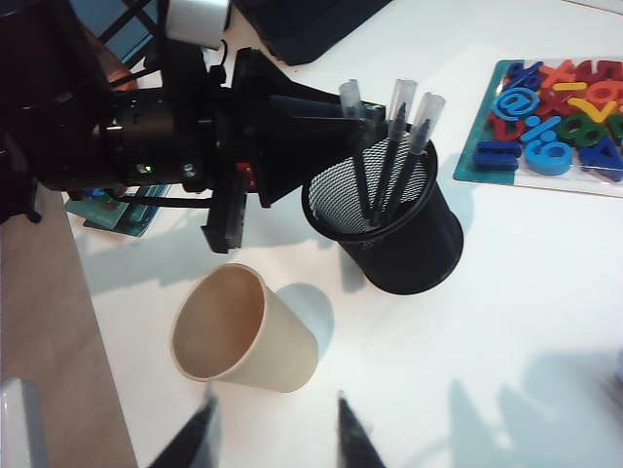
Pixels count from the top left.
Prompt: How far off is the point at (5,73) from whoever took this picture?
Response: It's 8.1in away.

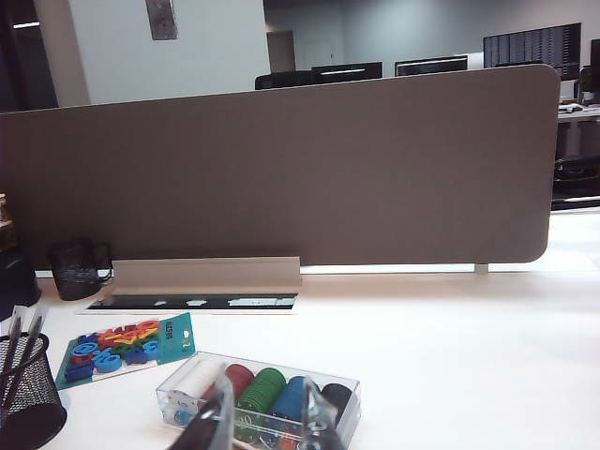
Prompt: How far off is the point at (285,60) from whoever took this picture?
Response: It's 191.5in away.

